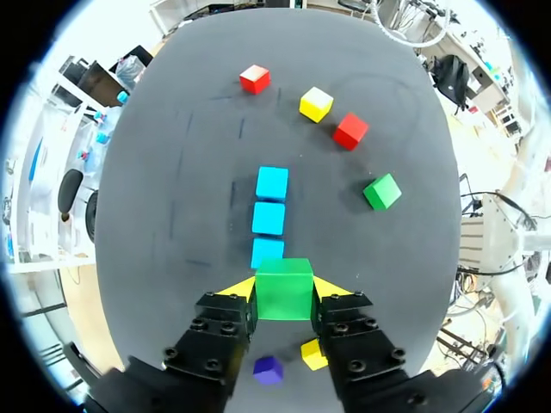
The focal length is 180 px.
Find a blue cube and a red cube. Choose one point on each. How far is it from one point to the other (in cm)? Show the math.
Blue cube: at (270, 184), depth ≈ 18.0 cm
Red cube: at (255, 77), depth ≈ 19.4 cm
Difference across the image ≈ 15.4 cm
Depth difference = 19.4 − 18.0 = 1.4 cm
Straight-line distance = √(difference across the image² + depth difference²) = √(15.4² + 1.4²) = 15.5 cm
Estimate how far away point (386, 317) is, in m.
0.195
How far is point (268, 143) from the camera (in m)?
0.216
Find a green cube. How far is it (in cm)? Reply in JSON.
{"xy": [383, 193], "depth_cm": 18.0}
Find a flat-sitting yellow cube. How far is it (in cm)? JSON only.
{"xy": [316, 103], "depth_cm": 18.9}
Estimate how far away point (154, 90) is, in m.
0.230
